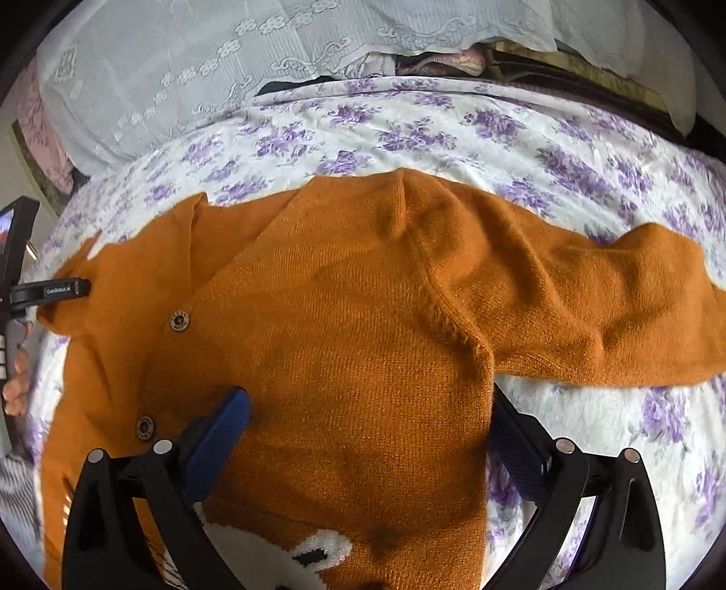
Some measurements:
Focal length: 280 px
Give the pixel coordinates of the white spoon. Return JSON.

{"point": null}

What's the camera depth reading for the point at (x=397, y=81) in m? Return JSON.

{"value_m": 0.267}

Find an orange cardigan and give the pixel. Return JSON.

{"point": [345, 327]}

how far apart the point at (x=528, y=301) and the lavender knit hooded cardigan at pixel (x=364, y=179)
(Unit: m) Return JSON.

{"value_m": null}

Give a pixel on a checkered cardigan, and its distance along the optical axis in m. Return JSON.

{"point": null, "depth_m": null}

